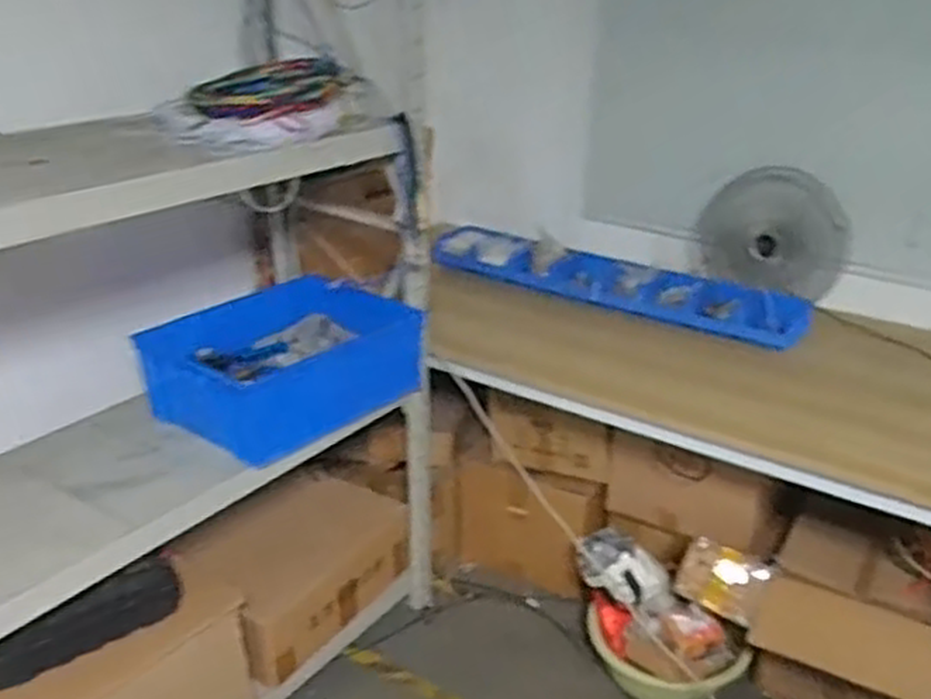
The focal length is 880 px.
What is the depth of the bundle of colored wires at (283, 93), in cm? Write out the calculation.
Endpoints: (190, 108), (348, 71)
Actual size ≈ 28.8 cm
Size in the image = √((348 − 190)² + (108 − 71)²) = 162 px
Distance from the camera = focal length × actual size / size in the image = 880 × 28.8 / 162 = 156.4 cm
